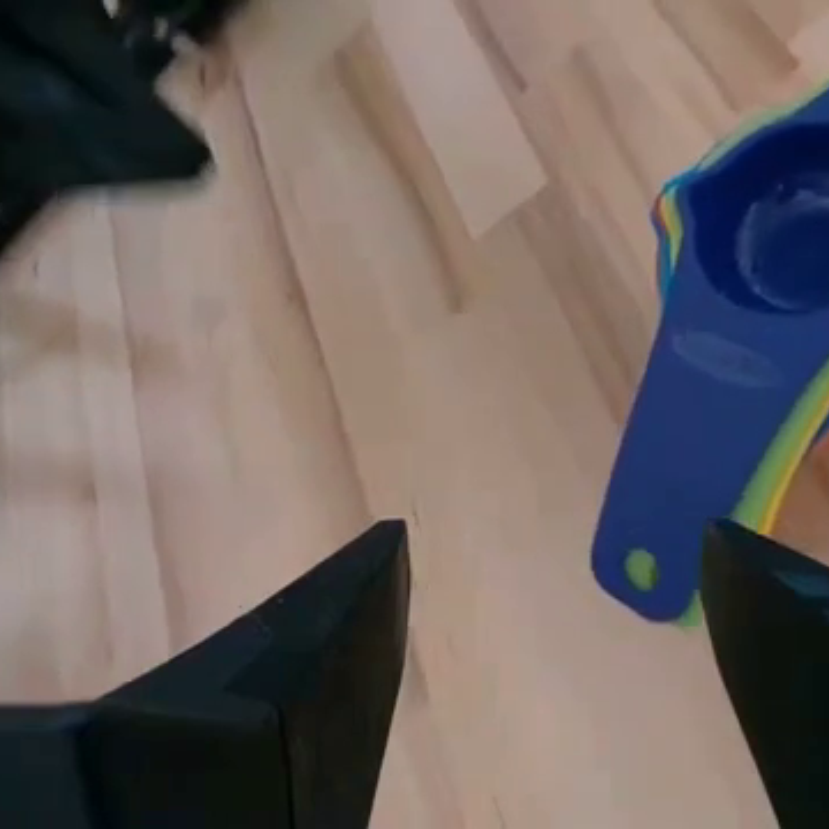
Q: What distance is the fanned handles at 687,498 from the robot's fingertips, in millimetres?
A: 76
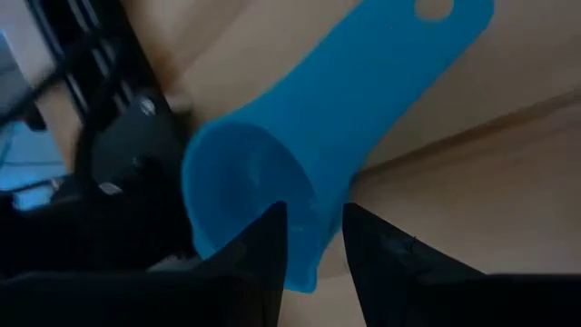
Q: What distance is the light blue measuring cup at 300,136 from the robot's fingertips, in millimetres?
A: 31
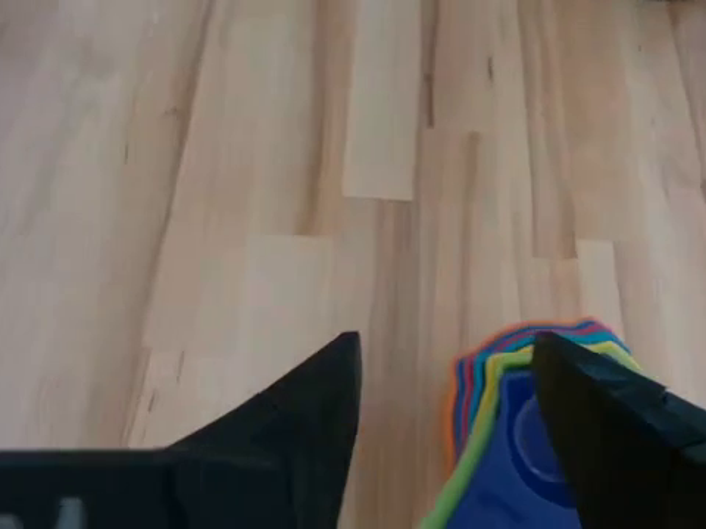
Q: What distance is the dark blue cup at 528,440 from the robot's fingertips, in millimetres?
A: 86
